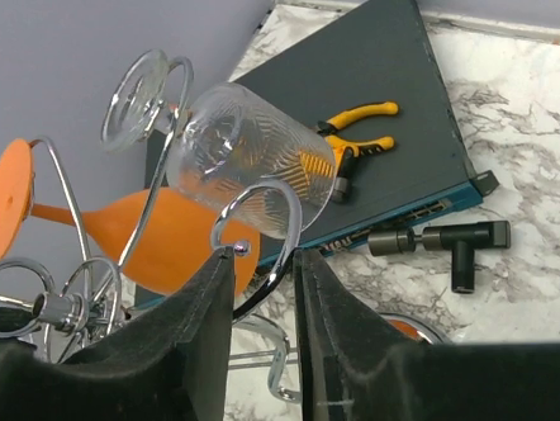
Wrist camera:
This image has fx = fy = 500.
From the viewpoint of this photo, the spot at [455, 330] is 440 millimeters away.
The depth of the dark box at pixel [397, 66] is 529 millimeters.
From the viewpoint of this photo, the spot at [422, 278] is 475 millimeters away.
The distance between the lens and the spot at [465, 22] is 557 millimeters.
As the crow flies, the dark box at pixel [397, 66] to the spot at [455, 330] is 278 millimeters.
